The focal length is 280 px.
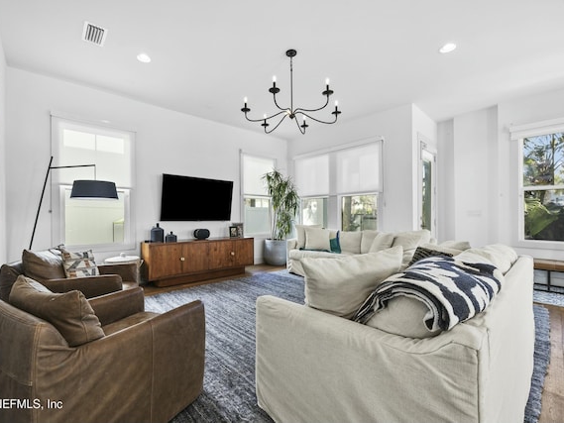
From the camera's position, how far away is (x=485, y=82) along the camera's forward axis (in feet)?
13.5

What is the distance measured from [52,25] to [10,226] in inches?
93.7

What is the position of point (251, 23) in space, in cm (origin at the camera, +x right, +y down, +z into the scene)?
(-30, -181, 271)

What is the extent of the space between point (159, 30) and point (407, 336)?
331 centimetres

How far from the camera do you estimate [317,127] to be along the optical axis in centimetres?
605

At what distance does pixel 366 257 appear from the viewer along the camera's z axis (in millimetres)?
1380

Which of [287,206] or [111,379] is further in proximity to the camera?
[287,206]

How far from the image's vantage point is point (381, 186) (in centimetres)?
515

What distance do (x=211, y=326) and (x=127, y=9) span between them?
3006mm

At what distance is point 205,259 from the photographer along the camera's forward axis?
15.3 ft

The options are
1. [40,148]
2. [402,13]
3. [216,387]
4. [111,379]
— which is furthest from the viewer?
[40,148]

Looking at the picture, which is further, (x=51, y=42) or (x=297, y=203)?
(x=297, y=203)

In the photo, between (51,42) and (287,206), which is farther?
(287,206)

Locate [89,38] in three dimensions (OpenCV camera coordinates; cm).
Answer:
(-198, -179, 283)

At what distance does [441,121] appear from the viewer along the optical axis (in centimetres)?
572

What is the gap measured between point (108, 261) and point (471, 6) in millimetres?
4673

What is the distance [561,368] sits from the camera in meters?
2.08

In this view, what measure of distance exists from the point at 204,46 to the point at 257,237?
3.90 m

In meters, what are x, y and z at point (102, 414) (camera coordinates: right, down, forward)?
(-0.72, 0.82, 1.11)

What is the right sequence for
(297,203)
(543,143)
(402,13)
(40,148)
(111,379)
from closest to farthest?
(111,379)
(402,13)
(40,148)
(543,143)
(297,203)

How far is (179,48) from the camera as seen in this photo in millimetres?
3085

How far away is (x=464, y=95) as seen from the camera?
14.9ft

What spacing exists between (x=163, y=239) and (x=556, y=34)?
542cm
